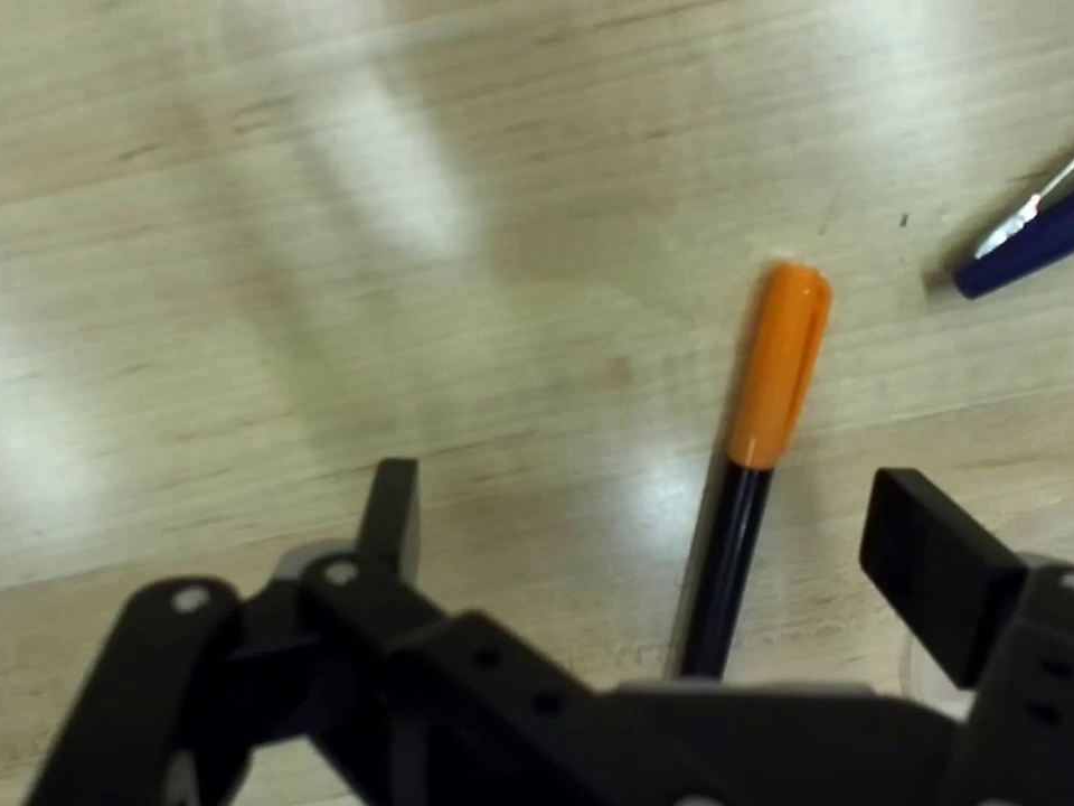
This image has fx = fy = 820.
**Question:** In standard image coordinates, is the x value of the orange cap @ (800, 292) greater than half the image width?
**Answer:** yes

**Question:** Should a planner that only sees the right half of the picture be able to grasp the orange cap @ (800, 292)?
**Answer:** yes

